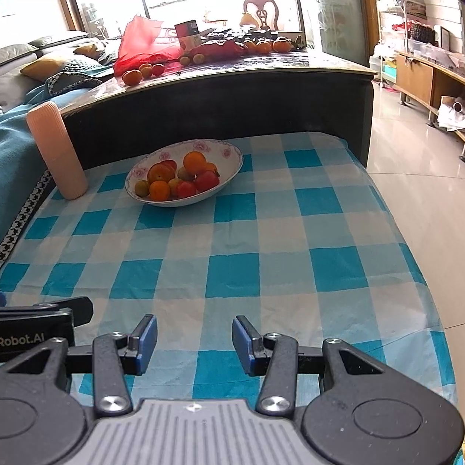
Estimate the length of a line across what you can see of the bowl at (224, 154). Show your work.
Real size ≈ 18.3 cm
Edge pixels: (125, 188), (243, 159)
Size in the image = √((243 - 125)² + (188 - 159)²) = 122 px
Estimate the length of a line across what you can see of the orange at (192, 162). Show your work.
Real size ≈ 3.2 cm
Edge pixels: (184, 167), (204, 156)
Size in the image = √((204 - 184)² + (167 - 156)²) = 23 px
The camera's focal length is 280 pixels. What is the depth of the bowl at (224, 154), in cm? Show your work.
Depth = focal length · real size / size in the image = 280 · 18.3 / 122 = 42.0 cm
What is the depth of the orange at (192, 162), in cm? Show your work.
Depth = focal length · real size / size in the image = 280 · 3.2 / 23 = 39.0 cm
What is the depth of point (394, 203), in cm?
72.7
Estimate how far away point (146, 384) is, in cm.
22.9
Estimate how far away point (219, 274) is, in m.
0.297
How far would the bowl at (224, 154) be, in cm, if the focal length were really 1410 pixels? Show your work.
Depth = focal length · real size / size in the image = 1410 · 18.3 / 122 = 211.5 cm
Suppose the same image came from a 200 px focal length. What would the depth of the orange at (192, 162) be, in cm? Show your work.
Depth = focal length · real size / size in the image = 200 · 3.2 / 23 = 27.8 cm
